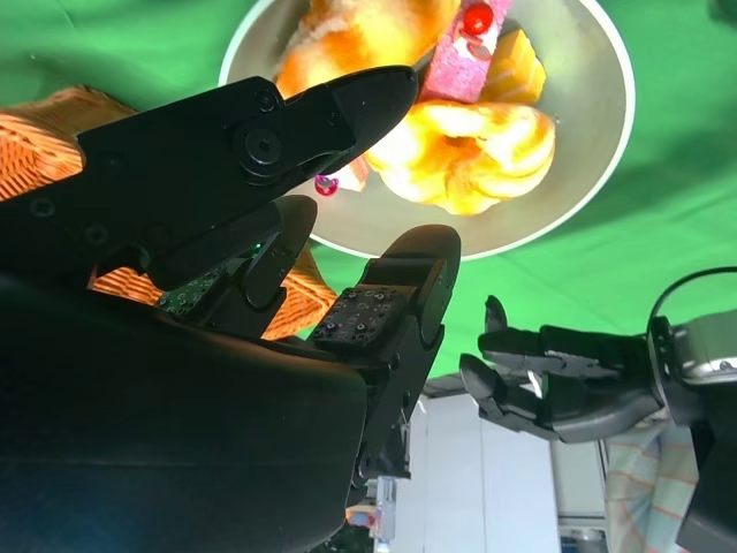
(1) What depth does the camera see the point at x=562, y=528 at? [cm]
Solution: Roughly 190.2 cm from the viewpoint.
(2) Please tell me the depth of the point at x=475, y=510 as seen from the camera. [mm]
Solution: Depth: 2043 mm.
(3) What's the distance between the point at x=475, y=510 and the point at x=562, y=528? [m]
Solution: I get 0.373 m.
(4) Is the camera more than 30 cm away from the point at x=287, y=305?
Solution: Yes
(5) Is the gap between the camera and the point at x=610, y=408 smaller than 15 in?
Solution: Yes
